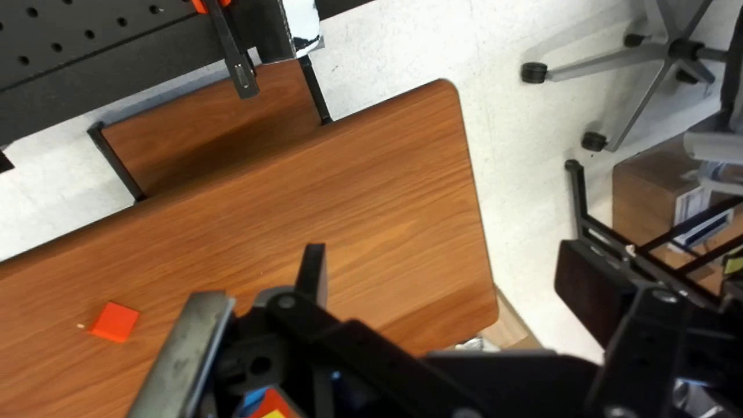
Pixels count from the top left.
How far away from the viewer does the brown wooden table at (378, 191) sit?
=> 0.41 m
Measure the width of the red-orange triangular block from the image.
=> 0.03 m
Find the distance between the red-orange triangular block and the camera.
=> 0.38 m
